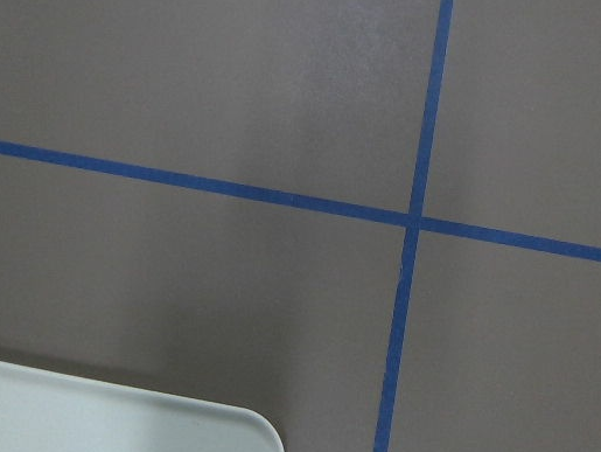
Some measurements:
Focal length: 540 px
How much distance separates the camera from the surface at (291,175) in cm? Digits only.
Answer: 41.3
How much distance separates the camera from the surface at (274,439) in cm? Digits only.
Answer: 37.8
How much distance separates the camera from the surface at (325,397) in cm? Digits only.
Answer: 39.0
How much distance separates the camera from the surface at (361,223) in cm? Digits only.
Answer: 40.8
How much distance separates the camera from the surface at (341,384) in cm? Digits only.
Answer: 39.1
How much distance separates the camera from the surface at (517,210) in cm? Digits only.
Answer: 40.8
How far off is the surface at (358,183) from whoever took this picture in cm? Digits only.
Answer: 41.2
